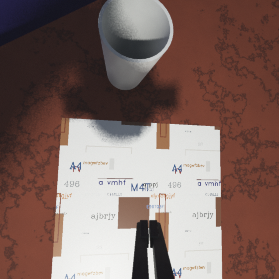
Find the distance between the surface at <60, 107> and the camera.
Answer: 10.9 inches
So how far away from us is the cup seen at <133, 39> in this picture?
Answer: 10.1 inches
Please determine how far apart the surface at <171, 254> and the cup seen at <133, 39> are.
Answer: 10.4 inches
Is the gap between the camera and the surface at <58, 236> smaller than 4 inches?
Answer: no
